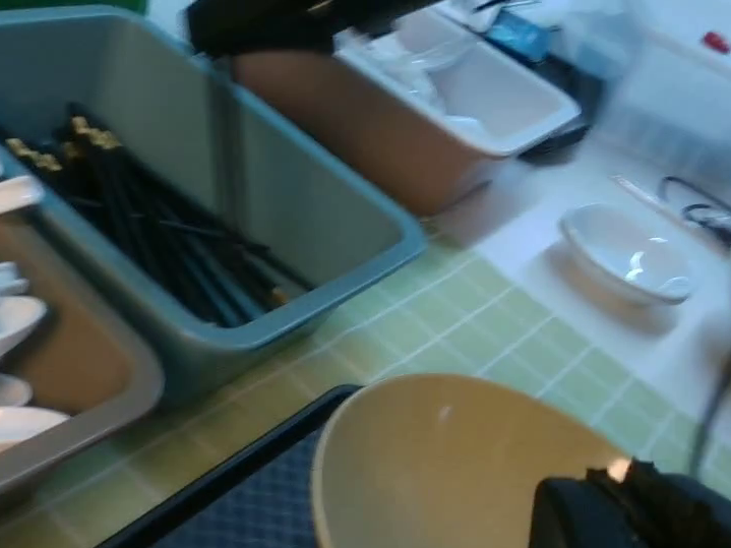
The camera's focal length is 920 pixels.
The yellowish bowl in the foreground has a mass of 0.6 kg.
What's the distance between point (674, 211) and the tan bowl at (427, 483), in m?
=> 0.684 meters
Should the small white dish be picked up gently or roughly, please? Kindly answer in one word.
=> Gently
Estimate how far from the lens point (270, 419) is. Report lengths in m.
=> 0.549 meters
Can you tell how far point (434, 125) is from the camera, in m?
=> 0.825 meters
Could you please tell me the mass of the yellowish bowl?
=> It is 0.6 kg.
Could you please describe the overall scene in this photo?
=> The photo shows a slightly blurry tabletop with several plastic bins and some tableware on it. One bin holds a bundle of dark sticks, another holds white spoon-like utensils, and a yellowish bowl sits in the foreground on a dark tray. A green checked surface and a white surface lie underneath, with a small white dish further back.
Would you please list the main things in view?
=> There are plastic bins, dark sticks, white spoon-like utensils, a yellowish bowl, a dark tray and a small white dish.
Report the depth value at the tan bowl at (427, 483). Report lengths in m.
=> 0.508 meters
